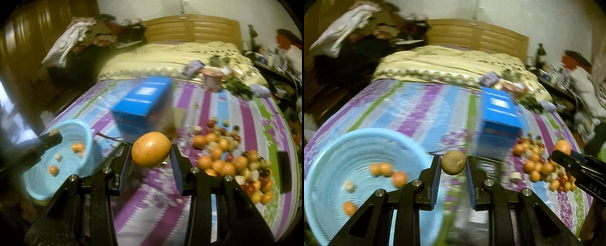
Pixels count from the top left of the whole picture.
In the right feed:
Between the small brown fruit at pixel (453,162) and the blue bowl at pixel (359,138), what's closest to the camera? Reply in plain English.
Of the small brown fruit at pixel (453,162) and the blue bowl at pixel (359,138), the one in front from the camera's view is the small brown fruit.
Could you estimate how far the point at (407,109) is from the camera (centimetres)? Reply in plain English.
The picture puts the point at (407,109) at a depth of 53.6 centimeters.
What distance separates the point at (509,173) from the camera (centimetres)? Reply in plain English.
The distance between the lens and the point at (509,173) is 33.4 centimeters.
